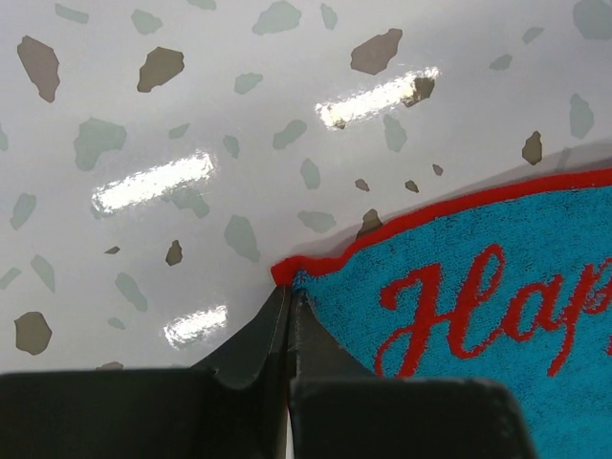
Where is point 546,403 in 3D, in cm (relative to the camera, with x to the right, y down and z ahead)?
(10.8, 7.8, 16.9)

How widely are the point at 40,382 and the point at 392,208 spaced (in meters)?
0.129

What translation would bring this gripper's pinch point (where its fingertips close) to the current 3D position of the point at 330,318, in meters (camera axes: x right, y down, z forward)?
(0.016, 0.011, 0.004)

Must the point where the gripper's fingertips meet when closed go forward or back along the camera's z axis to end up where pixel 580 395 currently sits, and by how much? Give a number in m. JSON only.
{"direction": "forward", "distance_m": 0.021}

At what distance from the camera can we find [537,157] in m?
0.146

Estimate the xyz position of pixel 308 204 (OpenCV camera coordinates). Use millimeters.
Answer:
(-1, -11, 144)

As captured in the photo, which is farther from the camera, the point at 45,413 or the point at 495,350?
the point at 495,350

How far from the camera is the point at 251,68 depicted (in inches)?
5.17

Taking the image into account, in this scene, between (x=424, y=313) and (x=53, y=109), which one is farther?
(x=424, y=313)

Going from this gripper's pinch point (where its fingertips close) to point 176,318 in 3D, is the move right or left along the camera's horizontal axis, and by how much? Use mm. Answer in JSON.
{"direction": "left", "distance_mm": 47}

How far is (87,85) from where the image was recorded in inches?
5.08

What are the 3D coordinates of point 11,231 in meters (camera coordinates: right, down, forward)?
(-0.113, 0.000, 0.139)

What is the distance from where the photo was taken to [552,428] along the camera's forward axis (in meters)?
0.172

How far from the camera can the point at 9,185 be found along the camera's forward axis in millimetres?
135

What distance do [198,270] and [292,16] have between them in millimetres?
99

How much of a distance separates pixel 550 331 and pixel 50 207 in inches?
8.26

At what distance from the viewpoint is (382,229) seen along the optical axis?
147 millimetres

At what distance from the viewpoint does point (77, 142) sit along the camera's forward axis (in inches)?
5.24

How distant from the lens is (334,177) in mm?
142

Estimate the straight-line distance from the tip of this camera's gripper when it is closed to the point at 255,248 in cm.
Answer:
2.3

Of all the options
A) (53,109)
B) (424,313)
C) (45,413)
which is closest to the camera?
(45,413)

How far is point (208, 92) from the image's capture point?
0.132m

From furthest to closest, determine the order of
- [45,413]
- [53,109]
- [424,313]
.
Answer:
[424,313] > [53,109] > [45,413]

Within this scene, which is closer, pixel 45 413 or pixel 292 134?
pixel 45 413

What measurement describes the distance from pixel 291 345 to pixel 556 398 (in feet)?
0.494

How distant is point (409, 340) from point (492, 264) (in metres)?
0.047

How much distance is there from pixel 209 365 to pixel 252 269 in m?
0.075
